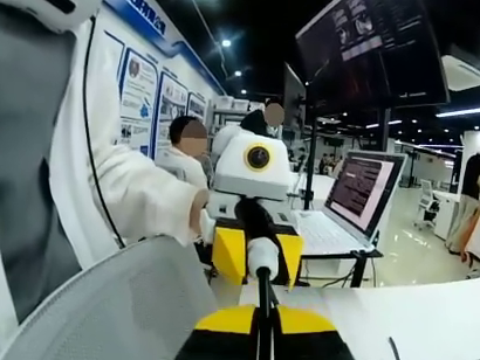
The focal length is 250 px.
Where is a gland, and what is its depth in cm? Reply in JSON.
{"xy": [262, 257], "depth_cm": 15.7}
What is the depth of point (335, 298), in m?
0.585
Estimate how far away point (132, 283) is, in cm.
25.2
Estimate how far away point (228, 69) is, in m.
4.157
